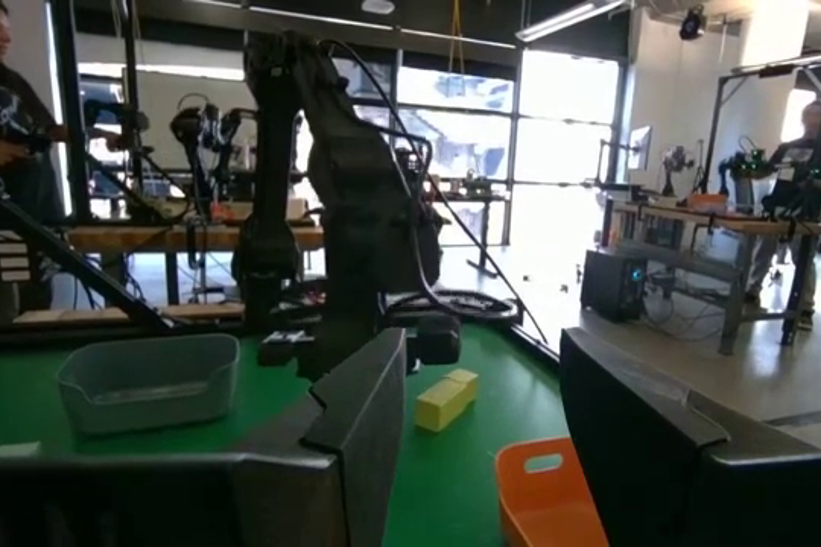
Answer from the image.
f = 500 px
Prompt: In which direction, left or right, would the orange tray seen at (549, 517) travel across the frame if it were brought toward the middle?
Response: left

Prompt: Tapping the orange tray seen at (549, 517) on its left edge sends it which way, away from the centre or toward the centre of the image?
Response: away from the centre

